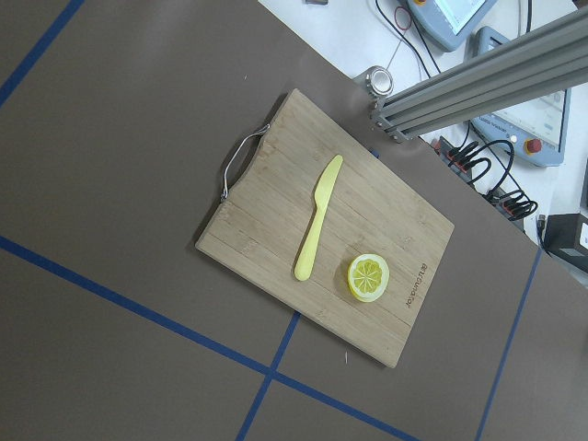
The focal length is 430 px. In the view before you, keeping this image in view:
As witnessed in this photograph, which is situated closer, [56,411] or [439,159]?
[56,411]

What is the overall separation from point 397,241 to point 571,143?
0.69 m

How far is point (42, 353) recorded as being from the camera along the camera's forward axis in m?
0.42

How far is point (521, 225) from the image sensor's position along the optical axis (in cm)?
85.9

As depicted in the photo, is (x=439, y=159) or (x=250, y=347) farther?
(x=439, y=159)

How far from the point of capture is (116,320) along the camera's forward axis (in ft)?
1.48

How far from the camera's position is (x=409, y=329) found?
616mm

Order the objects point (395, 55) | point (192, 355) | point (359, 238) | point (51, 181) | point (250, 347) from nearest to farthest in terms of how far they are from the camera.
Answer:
point (51, 181), point (192, 355), point (250, 347), point (359, 238), point (395, 55)

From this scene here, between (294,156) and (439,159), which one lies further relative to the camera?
(439,159)

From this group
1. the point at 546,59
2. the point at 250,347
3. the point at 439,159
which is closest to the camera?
the point at 546,59

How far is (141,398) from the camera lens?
0.46 meters

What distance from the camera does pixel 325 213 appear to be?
1.828 feet

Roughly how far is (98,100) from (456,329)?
0.60 metres

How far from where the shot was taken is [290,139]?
21.36 inches

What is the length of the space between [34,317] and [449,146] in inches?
28.23

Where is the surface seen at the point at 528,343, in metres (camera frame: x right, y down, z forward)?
(0.415, 0.218, 0.753)

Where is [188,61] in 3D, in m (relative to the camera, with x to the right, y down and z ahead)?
(-0.124, -0.187, 0.503)

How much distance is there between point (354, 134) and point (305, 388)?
0.35 metres

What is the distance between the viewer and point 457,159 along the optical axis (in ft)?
2.60

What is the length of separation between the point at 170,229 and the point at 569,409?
805mm

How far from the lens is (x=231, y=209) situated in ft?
1.65

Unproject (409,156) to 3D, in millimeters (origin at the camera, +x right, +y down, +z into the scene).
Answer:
(175, -96, 647)

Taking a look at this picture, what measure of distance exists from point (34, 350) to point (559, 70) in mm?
574
